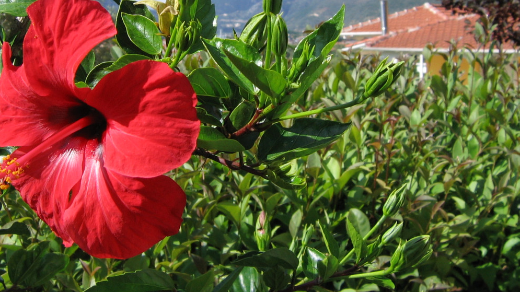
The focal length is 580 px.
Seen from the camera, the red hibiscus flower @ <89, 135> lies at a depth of 27 centimeters.
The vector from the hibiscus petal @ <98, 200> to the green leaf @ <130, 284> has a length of 5 centimeters.
